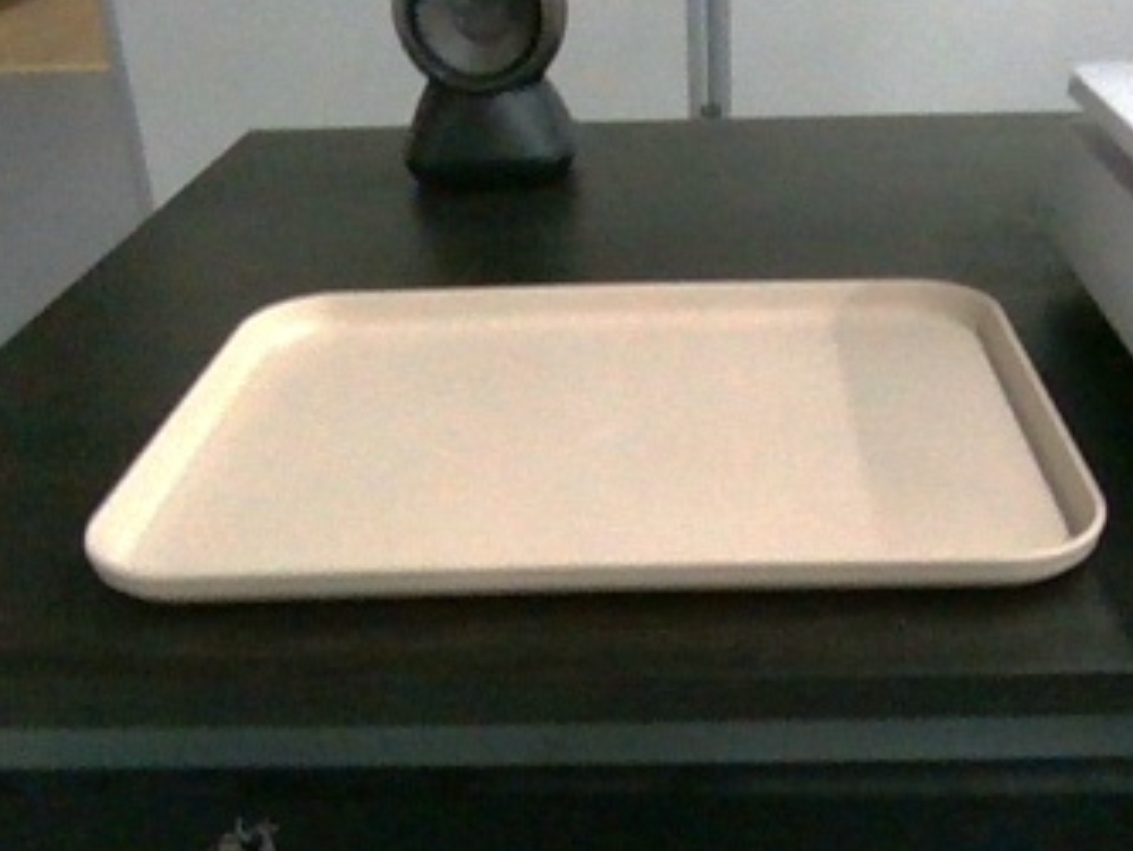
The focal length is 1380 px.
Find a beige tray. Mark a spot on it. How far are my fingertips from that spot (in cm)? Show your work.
Where the fingertips would meet: at (822, 845), depth ≈ 10.0 cm
Beige tray: at (797, 430), depth ≈ 47.8 cm
Ahead = object depth - fingertip depth = 47.8 - 10.0 = 37.8 cm
Right of the fingertips ≈ 2.4 cm
Down from the fingertips ≈ -5.9 cm
Straight-line distance = sqrt(ahead^2 + right^2 + down^2) = sqrt(37.8^2 + 2.4^2 + (-5.9)^2) = 38.3 cm
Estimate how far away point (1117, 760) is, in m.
0.367
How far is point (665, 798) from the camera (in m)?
0.374
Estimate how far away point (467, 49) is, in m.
0.732
